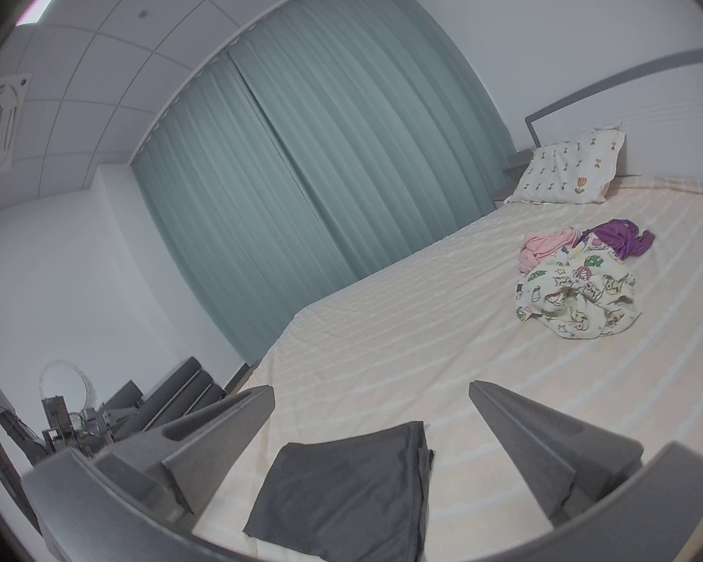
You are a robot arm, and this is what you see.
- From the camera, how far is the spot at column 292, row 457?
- Approximately 38 centimetres.
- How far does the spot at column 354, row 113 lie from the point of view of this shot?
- Approximately 136 centimetres.
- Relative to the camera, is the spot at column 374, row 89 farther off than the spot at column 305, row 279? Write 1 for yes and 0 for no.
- 0
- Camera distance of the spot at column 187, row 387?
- Approximately 167 centimetres.
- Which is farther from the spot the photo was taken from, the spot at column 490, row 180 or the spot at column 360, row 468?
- The spot at column 490, row 180.
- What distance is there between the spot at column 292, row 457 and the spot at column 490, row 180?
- Approximately 197 centimetres.
